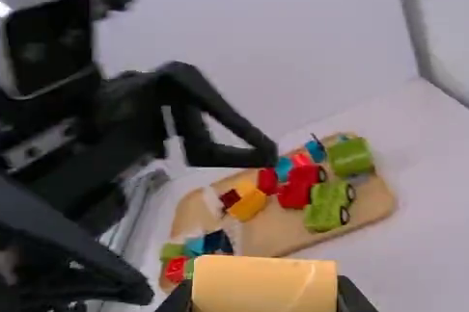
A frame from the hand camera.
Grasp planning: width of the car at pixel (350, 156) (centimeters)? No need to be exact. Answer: About 7 cm across.
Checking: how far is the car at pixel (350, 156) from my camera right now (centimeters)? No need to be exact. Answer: 60 cm.
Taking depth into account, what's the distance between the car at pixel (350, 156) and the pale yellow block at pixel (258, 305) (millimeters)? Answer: Best guess: 542 mm.
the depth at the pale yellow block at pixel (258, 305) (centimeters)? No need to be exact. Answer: Approximately 8 cm.
